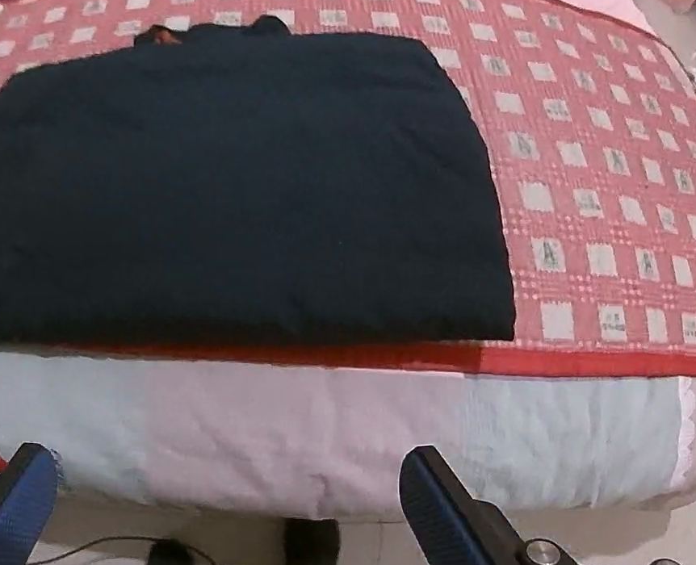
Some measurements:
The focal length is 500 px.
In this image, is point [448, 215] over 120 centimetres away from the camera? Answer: No.
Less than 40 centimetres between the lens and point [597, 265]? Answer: No.
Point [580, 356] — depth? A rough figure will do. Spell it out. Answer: Fifty-two centimetres.
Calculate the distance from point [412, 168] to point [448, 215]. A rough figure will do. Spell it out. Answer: Six centimetres.
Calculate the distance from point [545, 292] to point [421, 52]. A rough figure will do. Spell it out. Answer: Thirty-three centimetres.
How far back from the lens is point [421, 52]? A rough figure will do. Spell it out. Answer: Fifty-nine centimetres.
